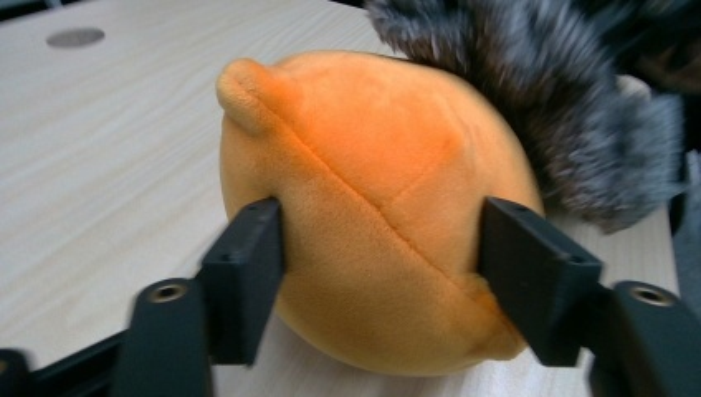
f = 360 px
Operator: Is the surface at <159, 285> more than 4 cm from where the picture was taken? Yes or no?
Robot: Yes
